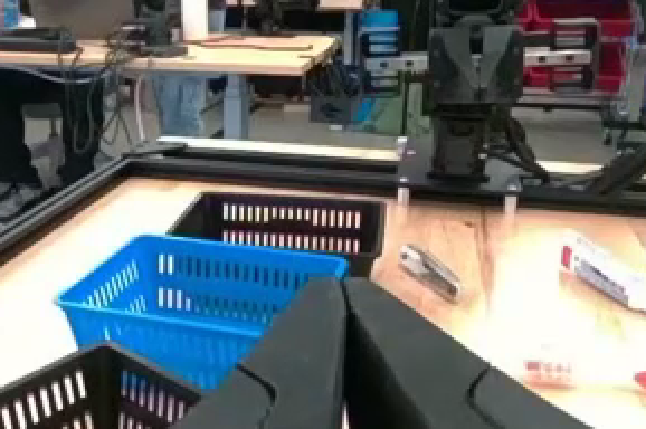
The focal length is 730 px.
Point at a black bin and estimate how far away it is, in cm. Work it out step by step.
Position in the image: (329, 226)
Opposite edges: (178, 220), (381, 240)
Span in pixels = sqrt((381 - 178)^2 + (240 - 220)^2) = 204 px
True span ≈ 16.1 cm
Depth = focal length * true span / span in pixels = 730 * 16.1 / 204 = 57.6 cm
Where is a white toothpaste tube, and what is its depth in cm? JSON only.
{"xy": [589, 260], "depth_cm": 56.2}
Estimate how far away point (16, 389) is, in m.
0.342
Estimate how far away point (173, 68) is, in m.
2.031
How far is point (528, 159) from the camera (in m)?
0.790
